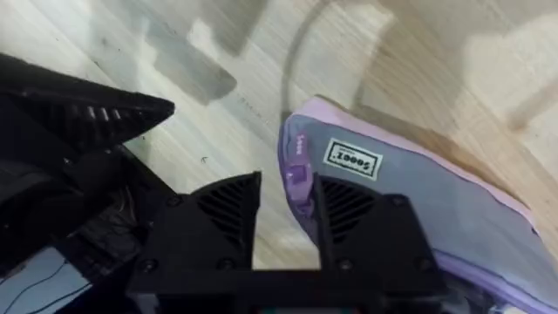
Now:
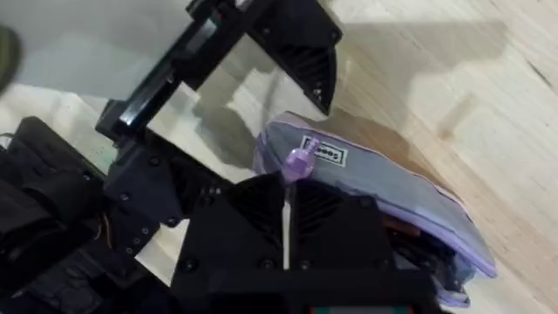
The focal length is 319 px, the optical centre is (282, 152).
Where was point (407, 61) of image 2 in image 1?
[478, 32]
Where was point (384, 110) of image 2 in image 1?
[440, 93]
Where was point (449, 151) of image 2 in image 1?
[519, 146]
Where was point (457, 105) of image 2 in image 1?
[539, 91]
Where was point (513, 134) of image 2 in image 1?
out of view
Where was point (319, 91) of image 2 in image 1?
moved
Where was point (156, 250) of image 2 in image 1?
hidden
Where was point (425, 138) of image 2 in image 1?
[490, 129]
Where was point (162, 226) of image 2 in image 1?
hidden
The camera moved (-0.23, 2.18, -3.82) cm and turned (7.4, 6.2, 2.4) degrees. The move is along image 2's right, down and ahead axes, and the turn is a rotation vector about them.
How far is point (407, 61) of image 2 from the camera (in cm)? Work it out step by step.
Same point in image 1: (478, 32)
Lens distortion: small
Corrected for the turn = (478, 32) rotated by (-7.4, -6.2, -2.4) degrees = (423, 76)
Shift in x = 423 - 407 = 16 px
Pixels from centre = 423 - 282 = 141 px
Depth = (focal length * move right - pixels from centre * move ahead) / shift = (319 * (-0.23) - 141 * (-3.82)) / 16 = (-73.37 - (-538.62)) / 16 = 465.25 / 16 = 29.1 cm
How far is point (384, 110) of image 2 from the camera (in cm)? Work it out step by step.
Same point in image 1: (440, 93)
Lens distortion: small
Corrected for the turn = (440, 93) rotated by (-7.4, -6.2, -2.4) degrees = (395, 131)
Shift in y = 131 - 110 = 21 px
Pixels from centre = 131 - 152 = -21 px
Depth = (focal length * move down - pixels from centre * move ahead) / shift = (319 * 2.18 - (-21) * (-3.82)) / 21 = (695.42 - 80.22) / 21 = 615.2 / 21 = 29.3 cm
